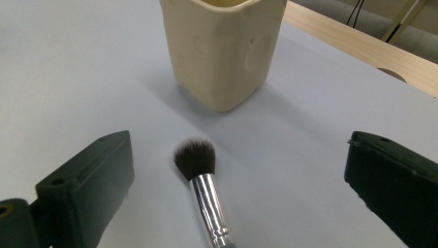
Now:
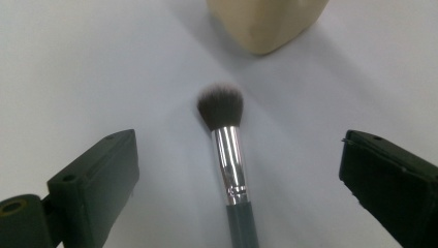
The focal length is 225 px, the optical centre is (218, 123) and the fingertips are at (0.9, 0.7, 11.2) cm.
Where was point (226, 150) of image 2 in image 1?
[204, 195]
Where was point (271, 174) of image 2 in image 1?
[250, 213]
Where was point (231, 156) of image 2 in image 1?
[210, 200]
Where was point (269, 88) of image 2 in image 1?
[235, 138]
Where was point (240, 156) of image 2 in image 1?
[218, 199]
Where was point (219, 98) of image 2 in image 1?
[193, 150]
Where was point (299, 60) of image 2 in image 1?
[257, 113]
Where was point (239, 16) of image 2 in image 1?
[201, 82]
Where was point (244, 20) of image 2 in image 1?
[206, 85]
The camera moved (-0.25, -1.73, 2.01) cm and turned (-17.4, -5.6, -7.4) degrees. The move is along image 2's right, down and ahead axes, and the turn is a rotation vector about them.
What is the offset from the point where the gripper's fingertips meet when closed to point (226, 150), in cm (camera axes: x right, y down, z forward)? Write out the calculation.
In image 1: (204, 195)
Lens distortion: small
Without the rotation = (204, 195) rotated by (17.4, 5.6, 7.4) degrees = (222, 124)
Parallax in y = 124 - 150 = -26 px
Pixels from centre = 124 - 123 = 1 px
Depth = (focal length · move down - pixels from centre · move ahead) / parallax = (225 · (-1.73) - 1 · 2.01) / (-26) = (-389.25 - 2.01) / (-26) = -391.26 / (-26) = 15.0 cm
Right of the camera = (x - centre x) · depth / focal length = (226 - 218) · 15.0 / 225 = 0.5 cm
Down from the camera = (y - centre y) · depth / focal length = (150 - 123) · 15.0 / 225 = 1.8 cm
From the fingertips = (right, down, depth) - fingertips = (0.5, 1.8, 15.0) - (0.9, 0.7, 11.2) = (-0.4, 1.1, 3.8) cm
Would closing now pinch that exact spot? no
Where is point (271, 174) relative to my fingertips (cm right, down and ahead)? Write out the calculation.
In image 1: (250, 213)
Lens distortion: small
Without the rotation = (250, 213) rotated by (17.4, 5.6, 7.4) degrees = (263, 146)
Parallax in y = 146 - 174 = -28 px
Pixels from centre = 146 - 123 = 23 px
Depth = (focal length · move down - pixels from centre · move ahead) / parallax = (225 · (-1.73) - 23 · 2.01) / (-28) = (-389.25 - 46.23) / (-28) = -435.48 / (-28) = 15.6 cm
Right of the camera = (x - centre x) · depth / focal length = (271 - 218) · 15.6 / 225 = 3.7 cm
Down from the camera = (y - centre y) · depth / focal length = (174 - 123) · 15.6 / 225 = 3.5 cm
From the fingertips = (right, down, depth) - fingertips = (3.7, 3.5, 15.6) - (0.9, 0.7, 11.2) = (2.8, 2.8, 4.4) cm
Would closing now pinch that exact spot? no
